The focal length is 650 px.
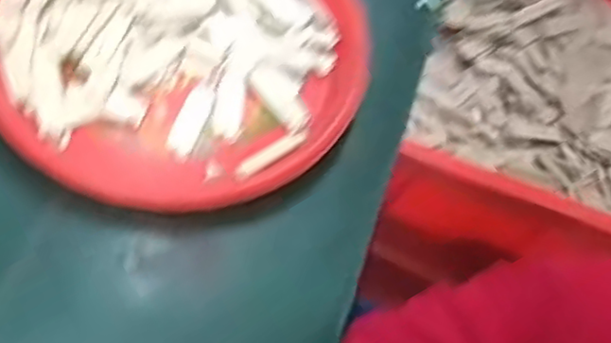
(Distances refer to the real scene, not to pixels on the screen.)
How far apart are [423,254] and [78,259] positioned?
44.4cm

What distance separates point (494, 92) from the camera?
2.780 ft

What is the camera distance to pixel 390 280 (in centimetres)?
93.6

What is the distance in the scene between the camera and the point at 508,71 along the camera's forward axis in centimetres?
84.2

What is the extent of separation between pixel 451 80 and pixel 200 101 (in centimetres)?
46.0

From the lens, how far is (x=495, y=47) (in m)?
0.843

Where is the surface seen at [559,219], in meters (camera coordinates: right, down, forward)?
(0.207, 0.038, 0.606)

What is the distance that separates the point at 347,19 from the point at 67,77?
0.227 metres

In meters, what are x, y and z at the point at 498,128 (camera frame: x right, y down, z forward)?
(0.220, -0.052, 0.825)

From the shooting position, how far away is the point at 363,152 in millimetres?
499

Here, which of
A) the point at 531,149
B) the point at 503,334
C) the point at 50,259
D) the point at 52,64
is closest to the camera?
the point at 503,334

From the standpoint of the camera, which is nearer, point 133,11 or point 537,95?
point 133,11

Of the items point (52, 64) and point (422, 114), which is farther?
point (422, 114)

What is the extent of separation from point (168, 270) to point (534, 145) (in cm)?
52.7

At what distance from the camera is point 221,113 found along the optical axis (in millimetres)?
471

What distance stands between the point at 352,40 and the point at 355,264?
6.94 inches

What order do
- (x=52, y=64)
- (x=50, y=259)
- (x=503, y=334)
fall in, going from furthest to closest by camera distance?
(x=52, y=64) > (x=50, y=259) > (x=503, y=334)

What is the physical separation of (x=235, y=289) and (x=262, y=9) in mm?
217

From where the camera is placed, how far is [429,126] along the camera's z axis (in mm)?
818

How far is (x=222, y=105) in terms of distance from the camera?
1.555ft

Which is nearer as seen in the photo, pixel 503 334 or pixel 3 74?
pixel 503 334

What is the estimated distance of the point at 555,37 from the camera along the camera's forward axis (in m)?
0.851

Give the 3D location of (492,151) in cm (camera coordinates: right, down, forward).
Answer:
(20.7, -2.5, 80.4)
